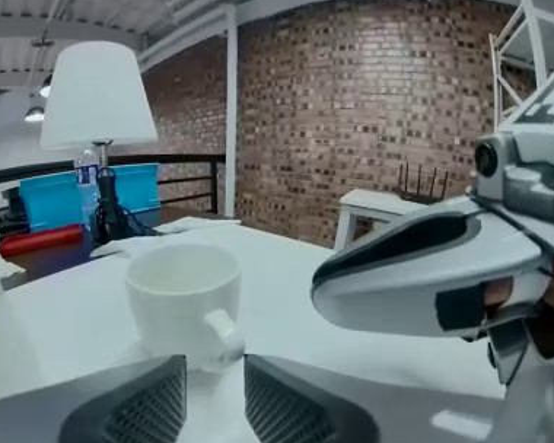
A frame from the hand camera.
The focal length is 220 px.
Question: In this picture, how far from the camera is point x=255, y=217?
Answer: 2.32 metres

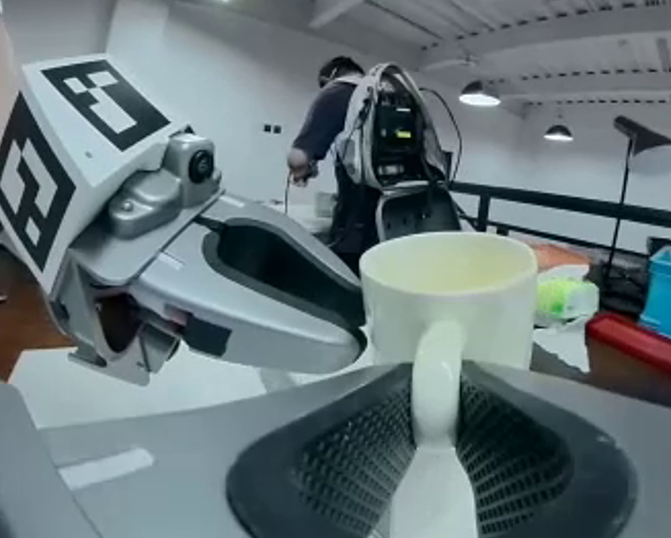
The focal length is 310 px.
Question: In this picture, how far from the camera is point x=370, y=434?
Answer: 0.09 metres

